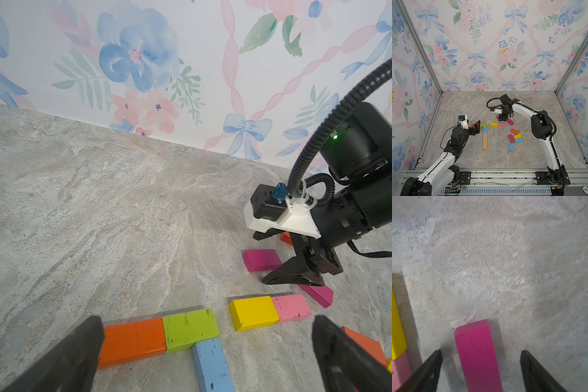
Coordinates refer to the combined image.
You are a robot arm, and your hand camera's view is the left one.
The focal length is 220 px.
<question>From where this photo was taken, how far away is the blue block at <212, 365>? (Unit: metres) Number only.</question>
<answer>0.212</answer>
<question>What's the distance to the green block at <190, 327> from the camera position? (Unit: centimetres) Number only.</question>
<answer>22.9</answer>
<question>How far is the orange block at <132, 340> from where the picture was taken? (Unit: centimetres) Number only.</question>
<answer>20.2</answer>
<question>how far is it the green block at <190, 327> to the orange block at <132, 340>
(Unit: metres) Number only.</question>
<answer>0.058</answer>
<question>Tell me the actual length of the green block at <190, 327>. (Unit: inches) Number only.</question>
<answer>2.2</answer>
